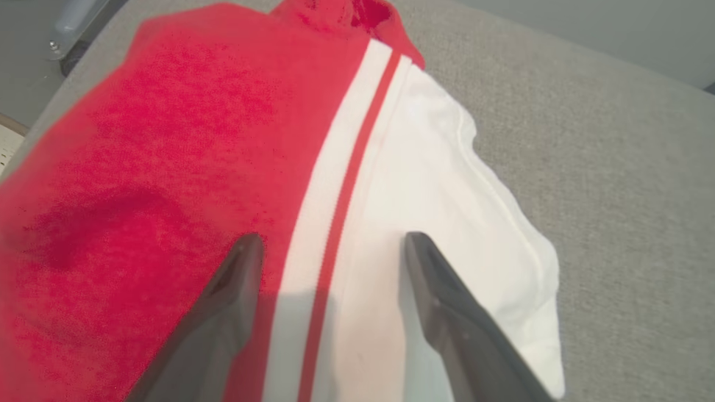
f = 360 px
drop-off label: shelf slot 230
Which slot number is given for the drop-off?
The drop-off is shelf slot 230.
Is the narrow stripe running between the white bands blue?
No, it's red.
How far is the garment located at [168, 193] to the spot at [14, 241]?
I get 1.5 inches.
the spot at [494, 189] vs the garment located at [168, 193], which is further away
The spot at [494, 189] sits farther back.
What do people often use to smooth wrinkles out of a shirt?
An iron
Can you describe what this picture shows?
Two dark gripper fingers reach over a red and white piece of cloth lying on a grey surface.
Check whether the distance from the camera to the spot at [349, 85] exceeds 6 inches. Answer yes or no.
no
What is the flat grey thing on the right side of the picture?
A grey fabric-like surface
